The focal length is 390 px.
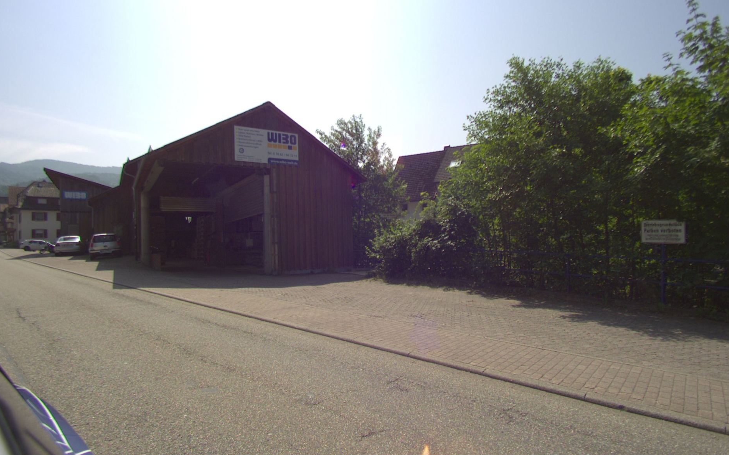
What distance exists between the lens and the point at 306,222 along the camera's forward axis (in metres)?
18.6

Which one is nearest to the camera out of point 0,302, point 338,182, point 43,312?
point 43,312

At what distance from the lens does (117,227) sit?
93.2ft

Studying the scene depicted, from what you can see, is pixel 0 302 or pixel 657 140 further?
pixel 0 302

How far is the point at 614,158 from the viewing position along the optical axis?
1031 centimetres

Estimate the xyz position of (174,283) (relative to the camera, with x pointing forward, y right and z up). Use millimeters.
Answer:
(12863, -6330, -1813)

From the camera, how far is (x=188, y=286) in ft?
39.8

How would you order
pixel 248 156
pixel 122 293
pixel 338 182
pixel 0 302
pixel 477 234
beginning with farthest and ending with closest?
pixel 338 182
pixel 248 156
pixel 477 234
pixel 122 293
pixel 0 302

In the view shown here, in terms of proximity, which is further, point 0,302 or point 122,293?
point 122,293

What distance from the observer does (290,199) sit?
18.2 m

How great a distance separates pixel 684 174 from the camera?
26.9ft

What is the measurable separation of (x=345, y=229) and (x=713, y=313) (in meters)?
14.6

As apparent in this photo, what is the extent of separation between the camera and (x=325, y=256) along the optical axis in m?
19.1

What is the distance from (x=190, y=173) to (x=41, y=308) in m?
11.5

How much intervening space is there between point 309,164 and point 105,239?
14407mm

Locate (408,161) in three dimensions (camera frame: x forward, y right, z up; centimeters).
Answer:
(4601, 524, 768)

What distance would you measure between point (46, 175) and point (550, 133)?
132 ft

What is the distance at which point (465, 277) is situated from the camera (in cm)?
1448

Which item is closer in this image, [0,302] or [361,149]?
[0,302]

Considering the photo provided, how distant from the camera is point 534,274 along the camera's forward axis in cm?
1146

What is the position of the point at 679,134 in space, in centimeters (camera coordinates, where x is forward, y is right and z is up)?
(744, 598, 172)

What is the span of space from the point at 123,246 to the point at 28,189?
60.3 m

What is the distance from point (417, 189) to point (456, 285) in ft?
96.9
